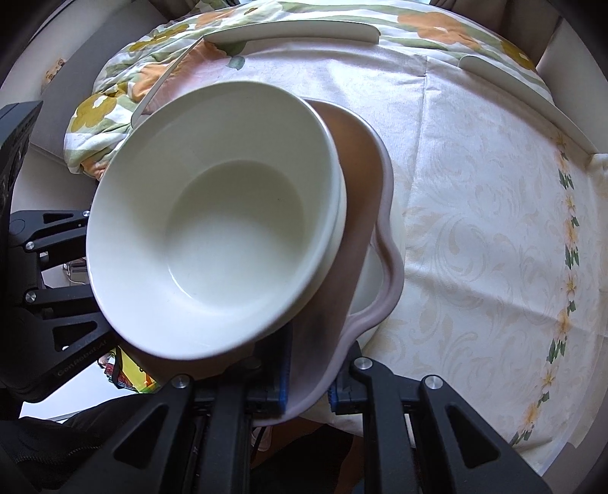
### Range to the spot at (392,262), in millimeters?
75 mm

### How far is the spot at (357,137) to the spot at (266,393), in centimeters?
10.8 cm

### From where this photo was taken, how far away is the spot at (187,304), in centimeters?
10.2 cm

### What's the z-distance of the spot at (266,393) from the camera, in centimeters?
6.6 cm

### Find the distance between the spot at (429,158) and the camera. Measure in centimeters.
15.8 cm

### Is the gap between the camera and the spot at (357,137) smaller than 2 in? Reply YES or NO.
NO

